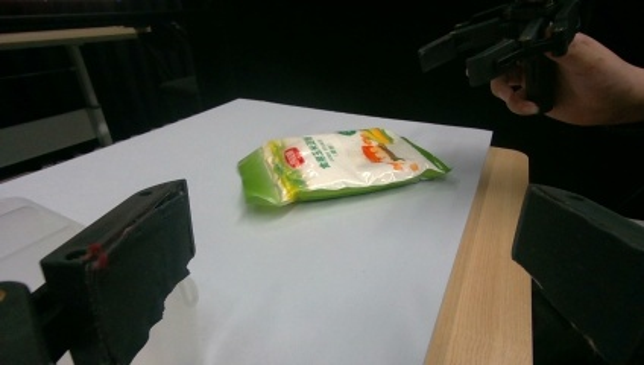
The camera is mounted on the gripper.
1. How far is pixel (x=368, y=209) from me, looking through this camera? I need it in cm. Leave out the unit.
33.2
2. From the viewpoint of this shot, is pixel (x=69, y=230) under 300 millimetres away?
Yes
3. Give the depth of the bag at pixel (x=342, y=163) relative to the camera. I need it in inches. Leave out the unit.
14.4
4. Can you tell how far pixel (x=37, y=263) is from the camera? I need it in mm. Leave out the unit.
191
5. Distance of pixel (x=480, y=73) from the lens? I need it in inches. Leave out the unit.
10.5
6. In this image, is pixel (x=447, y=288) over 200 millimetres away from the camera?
Yes
